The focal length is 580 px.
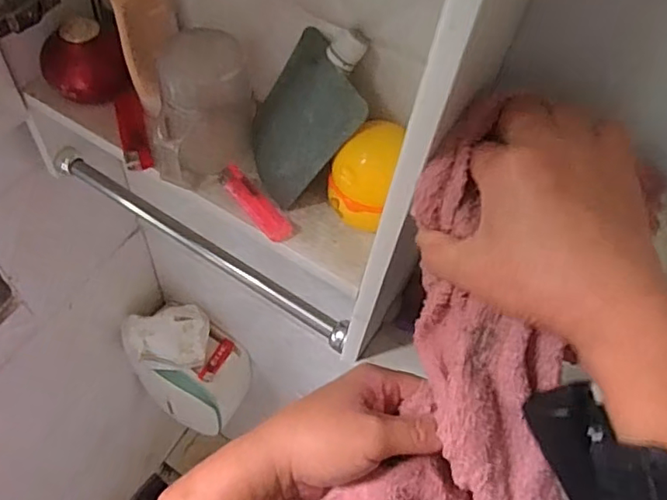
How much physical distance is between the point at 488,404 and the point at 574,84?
0.628ft

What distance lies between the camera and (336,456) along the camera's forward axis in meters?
0.324

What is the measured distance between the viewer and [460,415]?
0.330 metres

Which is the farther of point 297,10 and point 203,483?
point 297,10

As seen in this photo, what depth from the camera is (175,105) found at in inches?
16.99

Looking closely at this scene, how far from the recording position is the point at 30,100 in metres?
0.535

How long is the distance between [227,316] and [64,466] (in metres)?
0.406

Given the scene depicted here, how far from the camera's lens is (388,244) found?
1.220ft

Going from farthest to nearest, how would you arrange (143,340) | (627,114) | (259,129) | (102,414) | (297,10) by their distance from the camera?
(102,414)
(143,340)
(259,129)
(297,10)
(627,114)

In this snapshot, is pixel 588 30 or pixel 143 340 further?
pixel 143 340

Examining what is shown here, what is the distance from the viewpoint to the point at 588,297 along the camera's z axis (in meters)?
0.248

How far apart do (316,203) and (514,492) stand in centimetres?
25.1

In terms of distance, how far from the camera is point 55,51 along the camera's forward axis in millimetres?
485

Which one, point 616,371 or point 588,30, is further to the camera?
point 588,30

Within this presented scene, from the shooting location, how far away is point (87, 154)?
624mm

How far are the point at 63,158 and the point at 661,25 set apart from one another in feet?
1.807

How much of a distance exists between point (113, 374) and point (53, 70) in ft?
2.280

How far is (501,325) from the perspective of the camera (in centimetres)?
32.4

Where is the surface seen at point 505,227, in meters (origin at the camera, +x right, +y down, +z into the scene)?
(0.078, -0.010, 0.271)

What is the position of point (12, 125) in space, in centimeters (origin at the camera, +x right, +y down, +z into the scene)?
(-31.0, -12.0, 54.1)

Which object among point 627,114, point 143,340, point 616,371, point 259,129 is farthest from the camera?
point 143,340

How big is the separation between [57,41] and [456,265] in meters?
0.406

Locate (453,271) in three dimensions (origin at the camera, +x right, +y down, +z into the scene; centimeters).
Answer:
(6.0, 1.1, 29.3)
